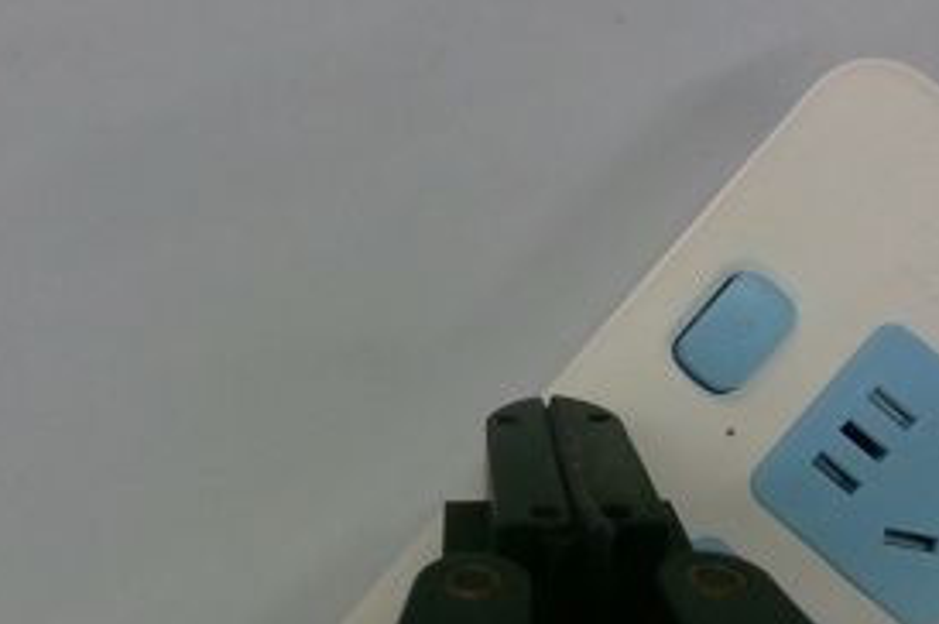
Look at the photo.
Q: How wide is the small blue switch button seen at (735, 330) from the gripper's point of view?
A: 1.2 cm
